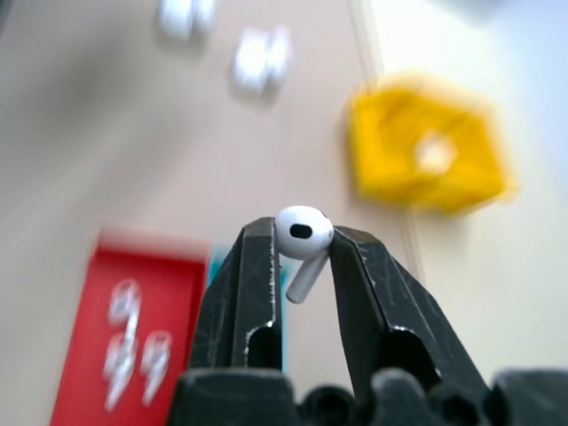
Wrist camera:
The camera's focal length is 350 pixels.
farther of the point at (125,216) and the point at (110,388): The point at (125,216).
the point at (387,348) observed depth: 62 mm.
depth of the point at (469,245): 383 mm.
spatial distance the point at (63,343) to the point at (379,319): 206 mm.
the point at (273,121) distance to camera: 321 mm.
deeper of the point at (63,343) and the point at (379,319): The point at (63,343).
